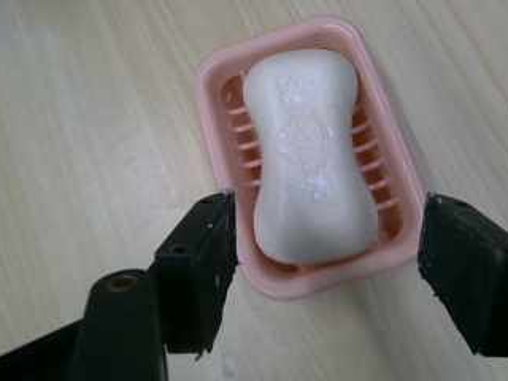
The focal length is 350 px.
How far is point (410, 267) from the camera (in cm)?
17.1
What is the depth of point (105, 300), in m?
0.061
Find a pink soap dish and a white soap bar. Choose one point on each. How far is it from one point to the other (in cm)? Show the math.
Pink soap dish: at (284, 281), depth ≈ 14.5 cm
White soap bar: at (315, 216), depth ≈ 13.3 cm
Offset in the image plane ≈ 3.1 cm
Depth offset = 14.5 − 13.3 = 1.2 cm
Straight-line distance = √(offset in the image plane² + depth offset²) = √(3.1² + 1.2²) = 3.3 cm
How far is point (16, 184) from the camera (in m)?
0.197
